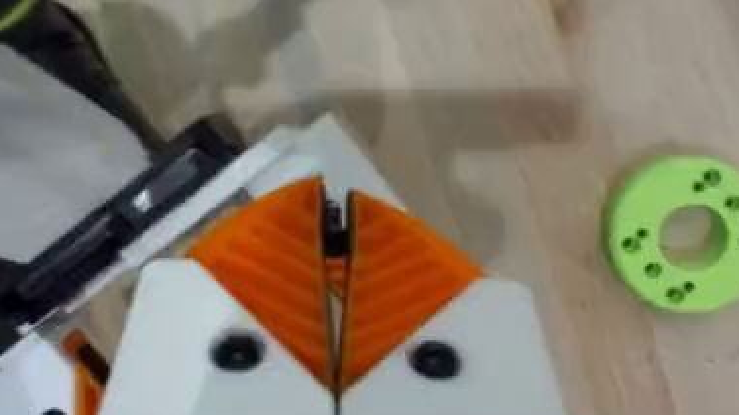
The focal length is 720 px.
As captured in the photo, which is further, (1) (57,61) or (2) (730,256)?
(2) (730,256)

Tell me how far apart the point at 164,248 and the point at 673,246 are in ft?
1.030

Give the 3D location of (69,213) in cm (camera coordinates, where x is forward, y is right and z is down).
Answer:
(21.9, -9.3, 0.2)

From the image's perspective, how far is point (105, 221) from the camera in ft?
0.755

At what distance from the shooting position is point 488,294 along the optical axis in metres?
0.169

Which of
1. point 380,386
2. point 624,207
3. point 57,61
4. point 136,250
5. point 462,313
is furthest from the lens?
point 624,207

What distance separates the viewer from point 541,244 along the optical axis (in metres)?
0.438

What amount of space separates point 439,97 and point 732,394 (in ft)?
0.817

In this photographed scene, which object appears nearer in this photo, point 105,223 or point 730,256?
point 105,223

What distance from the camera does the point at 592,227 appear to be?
43.7cm

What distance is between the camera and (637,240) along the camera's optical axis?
420 millimetres

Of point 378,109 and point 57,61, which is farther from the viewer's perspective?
point 378,109

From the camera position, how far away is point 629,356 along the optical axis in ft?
1.475

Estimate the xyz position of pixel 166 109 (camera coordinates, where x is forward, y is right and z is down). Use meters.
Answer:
(0.423, -0.123, -0.059)

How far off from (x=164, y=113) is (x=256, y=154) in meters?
0.211

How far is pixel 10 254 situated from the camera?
215 millimetres

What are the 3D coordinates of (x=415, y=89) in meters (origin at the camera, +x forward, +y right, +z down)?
(0.422, 0.027, -0.070)

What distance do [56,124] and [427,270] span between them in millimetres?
107

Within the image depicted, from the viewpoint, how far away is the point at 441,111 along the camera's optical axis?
425 mm

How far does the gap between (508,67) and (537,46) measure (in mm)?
21

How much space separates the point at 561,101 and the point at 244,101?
0.610ft

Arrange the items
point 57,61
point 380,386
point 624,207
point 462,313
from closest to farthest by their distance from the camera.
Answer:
1. point 380,386
2. point 462,313
3. point 57,61
4. point 624,207

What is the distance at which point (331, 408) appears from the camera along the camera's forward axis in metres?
0.116
